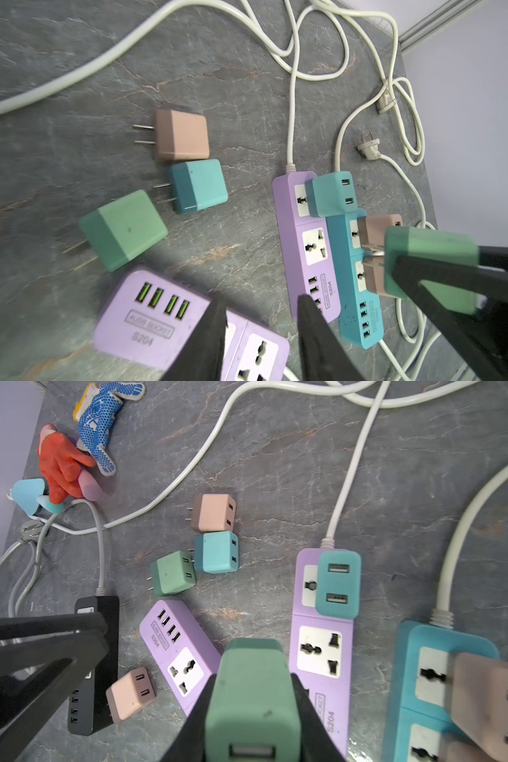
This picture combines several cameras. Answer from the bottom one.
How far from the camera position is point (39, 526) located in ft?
1.29

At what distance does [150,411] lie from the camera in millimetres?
342

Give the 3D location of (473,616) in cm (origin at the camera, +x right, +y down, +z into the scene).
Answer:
(17.1, 3.3, 17.1)

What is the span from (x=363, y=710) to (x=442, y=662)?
0.247 ft

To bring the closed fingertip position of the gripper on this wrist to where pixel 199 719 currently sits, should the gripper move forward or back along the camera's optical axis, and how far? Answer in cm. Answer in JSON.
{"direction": "back", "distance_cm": 2.6}

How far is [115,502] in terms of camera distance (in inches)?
13.55

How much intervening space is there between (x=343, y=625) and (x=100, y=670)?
29.9 cm

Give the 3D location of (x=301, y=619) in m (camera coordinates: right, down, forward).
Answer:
(0.040, 0.039, 0.188)

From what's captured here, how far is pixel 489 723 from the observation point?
0.352ft

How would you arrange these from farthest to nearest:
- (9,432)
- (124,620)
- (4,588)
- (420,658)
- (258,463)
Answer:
(9,432) → (4,588) → (124,620) → (258,463) → (420,658)

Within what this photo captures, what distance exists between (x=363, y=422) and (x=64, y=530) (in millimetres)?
482

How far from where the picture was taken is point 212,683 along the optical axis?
0.09 m

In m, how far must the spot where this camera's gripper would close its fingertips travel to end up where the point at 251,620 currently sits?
0.14

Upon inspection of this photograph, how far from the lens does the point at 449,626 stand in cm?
16.3

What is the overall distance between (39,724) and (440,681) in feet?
0.79

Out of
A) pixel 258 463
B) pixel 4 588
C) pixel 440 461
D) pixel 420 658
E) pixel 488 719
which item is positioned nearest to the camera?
pixel 488 719

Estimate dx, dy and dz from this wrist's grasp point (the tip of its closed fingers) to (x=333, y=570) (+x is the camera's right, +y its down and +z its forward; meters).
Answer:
(0.054, -0.048, 0.044)

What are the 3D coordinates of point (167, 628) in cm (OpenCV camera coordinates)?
(-9.5, 5.9, 23.7)

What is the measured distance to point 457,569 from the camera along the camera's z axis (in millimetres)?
177

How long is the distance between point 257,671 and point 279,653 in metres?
0.01

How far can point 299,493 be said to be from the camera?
0.23 m

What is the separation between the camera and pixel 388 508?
200 millimetres

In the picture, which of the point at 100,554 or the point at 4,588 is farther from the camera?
the point at 4,588

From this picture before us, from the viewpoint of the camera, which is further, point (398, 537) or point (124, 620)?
point (124, 620)

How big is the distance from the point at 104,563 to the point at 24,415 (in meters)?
0.49

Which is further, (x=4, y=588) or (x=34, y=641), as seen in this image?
(x=4, y=588)

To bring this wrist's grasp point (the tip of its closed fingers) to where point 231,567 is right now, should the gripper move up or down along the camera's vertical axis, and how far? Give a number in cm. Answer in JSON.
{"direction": "up", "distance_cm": 5.2}
